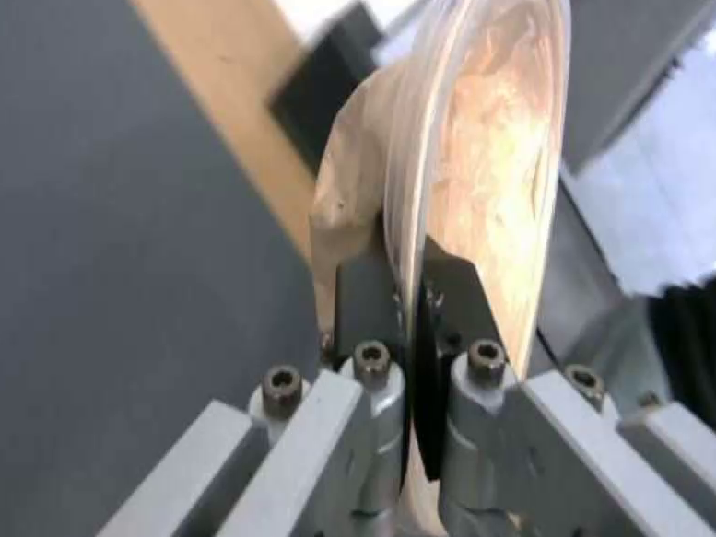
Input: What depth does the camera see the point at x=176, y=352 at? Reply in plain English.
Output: Approximately 0.25 metres.
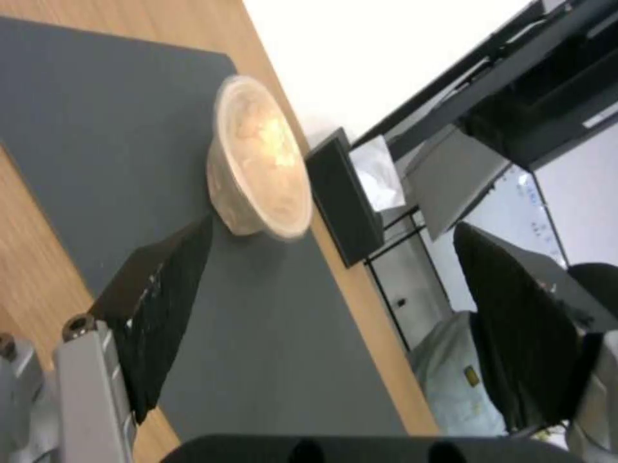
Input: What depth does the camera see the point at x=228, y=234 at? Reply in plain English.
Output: Approximately 0.36 metres.
